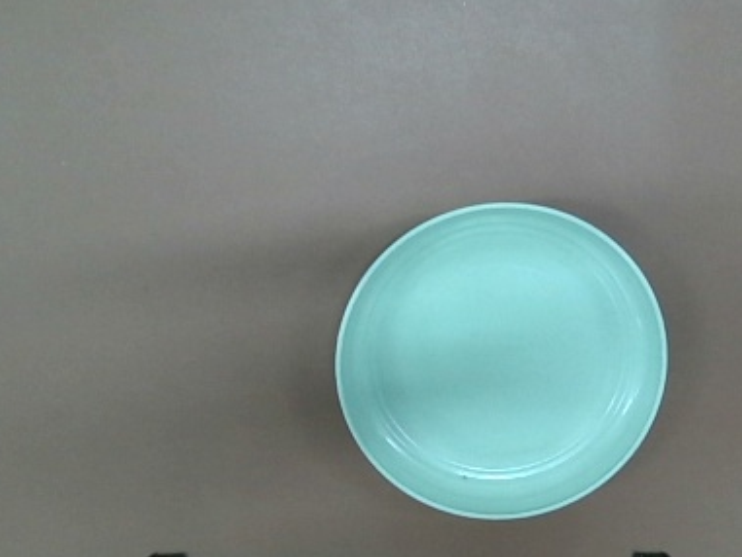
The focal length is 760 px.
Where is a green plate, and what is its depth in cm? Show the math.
Location: (503, 335)
Edge pixels: (386, 475), (616, 245)
Size in pixels = √((616 - 386)² + (475 - 245)²) = 325 px
Real size ≈ 19.6 cm
Distance = focal length · real size / size in pixels = 760 · 19.6 / 325 = 45.8 cm
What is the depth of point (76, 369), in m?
0.46
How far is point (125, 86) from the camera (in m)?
0.43
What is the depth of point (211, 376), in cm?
46.7
